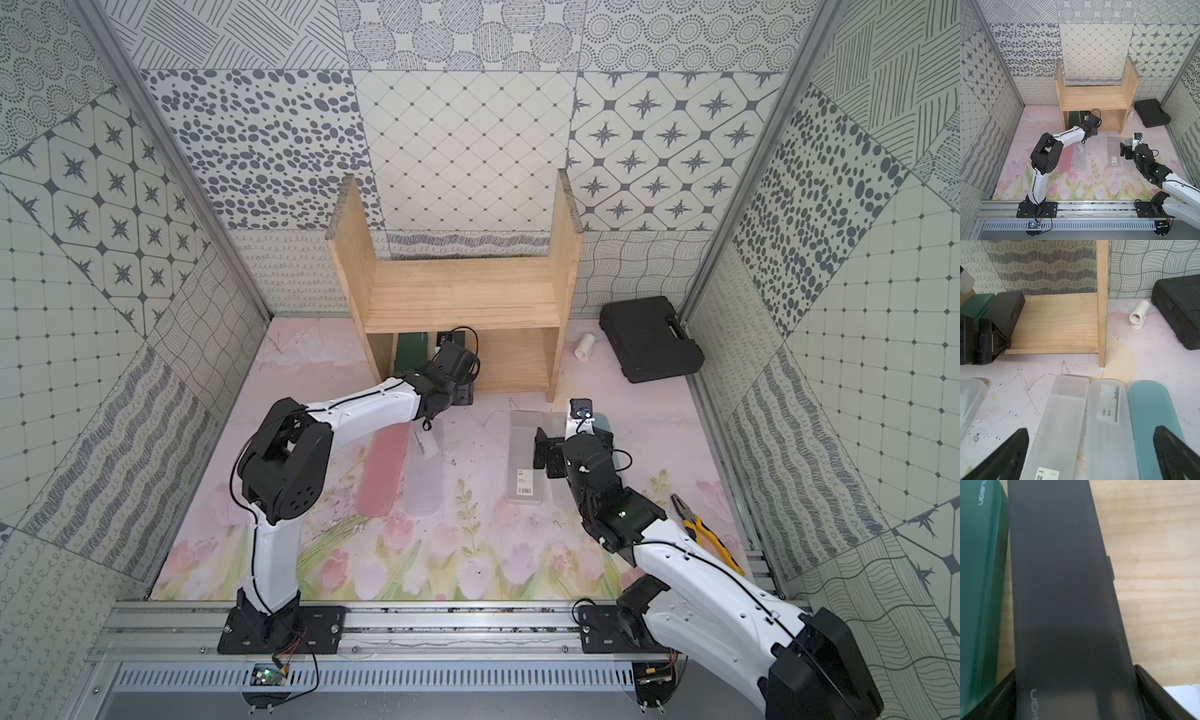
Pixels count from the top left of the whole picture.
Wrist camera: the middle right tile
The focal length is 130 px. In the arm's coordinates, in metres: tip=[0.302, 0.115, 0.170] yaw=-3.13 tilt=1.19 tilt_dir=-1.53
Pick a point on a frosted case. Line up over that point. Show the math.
Frosted case: pixel (1107, 426)
Going straight down, the gripper lands at: (1096, 460)
Error right in the image: about 0.020 m
Error up in the image: about 0.044 m
Image right, in the arm's axes = (cos(yaw), sin(yaw)) = (cos(-3.13), sin(-3.13)) = (-1.000, -0.012)
Image up, in the arm's axes = (-sin(yaw), cos(yaw)) = (0.012, -1.000)
Move = error right * image right + error up * image up = 0.020 * (-1.000, -0.012) + 0.044 * (0.012, -1.000) = (-0.019, -0.044) m
New position = tip + move = (0.302, 0.115) + (-0.019, -0.044) = (0.283, 0.071) m
Distance to move = sqrt((-0.019)^2 + (-0.044)^2) = 0.048 m
Lined up already (within 0.02 m)? 0.048 >= 0.02, so no
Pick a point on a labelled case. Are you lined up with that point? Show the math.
Labelled case: pixel (1059, 426)
Going straight down, the gripper lands at: (1096, 460)
Error right in the image: about -0.061 m
Error up in the image: about 0.043 m
Image right, in the arm's axes = (cos(yaw), sin(yaw)) = (cos(-3.13), sin(-3.13)) = (-1.000, -0.012)
Image up, in the arm's axes = (-sin(yaw), cos(yaw)) = (0.012, -1.000)
Move = error right * image right + error up * image up = -0.061 * (-1.000, -0.012) + 0.043 * (0.012, -1.000) = (0.062, -0.042) m
New position = tip + move = (0.302, 0.115) + (0.062, -0.042) = (0.364, 0.073) m
Distance to move = sqrt(0.062^2 + (-0.042)^2) = 0.075 m
Lined up (within 0.02 m)? 0.075 >= 0.02, so no
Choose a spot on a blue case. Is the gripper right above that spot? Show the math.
Blue case: pixel (1150, 417)
Going straight down, the gripper lands at: (1096, 460)
Error right in the image: about 0.096 m
Error up in the image: about 0.058 m
Image right, in the arm's axes = (cos(yaw), sin(yaw)) = (cos(-3.13), sin(-3.13)) = (-1.000, -0.012)
Image up, in the arm's axes = (-sin(yaw), cos(yaw)) = (0.012, -1.000)
Move = error right * image right + error up * image up = 0.096 * (-1.000, -0.012) + 0.058 * (0.012, -1.000) = (-0.095, -0.059) m
New position = tip + move = (0.302, 0.115) + (-0.095, -0.059) = (0.207, 0.056) m
Distance to move = sqrt((-0.095)^2 + (-0.059)^2) = 0.112 m
Lined up (within 0.02 m)? 0.112 >= 0.02, so no
